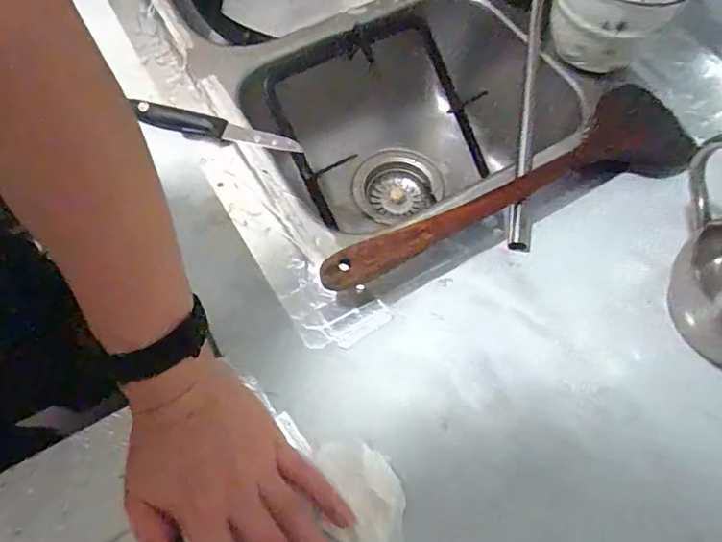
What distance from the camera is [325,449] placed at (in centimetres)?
36.2

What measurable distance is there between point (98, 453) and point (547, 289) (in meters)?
0.359

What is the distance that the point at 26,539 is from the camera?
0.346 m

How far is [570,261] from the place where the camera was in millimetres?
449

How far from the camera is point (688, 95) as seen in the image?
526 millimetres

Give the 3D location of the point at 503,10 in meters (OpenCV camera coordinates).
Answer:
(0.154, -0.282, 0.579)

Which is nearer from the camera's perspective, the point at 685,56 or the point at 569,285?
the point at 569,285

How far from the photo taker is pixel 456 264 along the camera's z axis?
44.1cm

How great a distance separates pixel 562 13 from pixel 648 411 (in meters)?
0.368

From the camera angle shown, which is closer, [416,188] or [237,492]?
[237,492]

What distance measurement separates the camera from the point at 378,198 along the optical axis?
66.5cm

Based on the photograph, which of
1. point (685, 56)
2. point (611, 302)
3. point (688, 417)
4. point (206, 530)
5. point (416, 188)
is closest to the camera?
point (206, 530)

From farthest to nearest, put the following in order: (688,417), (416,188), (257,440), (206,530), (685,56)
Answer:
1. (416,188)
2. (685,56)
3. (688,417)
4. (257,440)
5. (206,530)

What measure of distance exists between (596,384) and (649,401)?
39mm

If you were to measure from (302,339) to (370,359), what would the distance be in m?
0.054

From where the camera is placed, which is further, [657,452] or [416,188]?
[416,188]

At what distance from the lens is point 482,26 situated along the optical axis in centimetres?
60.1

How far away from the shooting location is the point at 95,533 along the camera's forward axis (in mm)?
343

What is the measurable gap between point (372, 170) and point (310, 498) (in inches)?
16.45

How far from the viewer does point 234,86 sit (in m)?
0.581

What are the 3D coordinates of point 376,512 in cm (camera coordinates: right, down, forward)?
(1.0, 15.3, 33.8)

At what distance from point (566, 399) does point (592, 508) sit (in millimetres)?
74

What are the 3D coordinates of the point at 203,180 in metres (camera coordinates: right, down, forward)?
(-0.143, -0.082, 0.485)
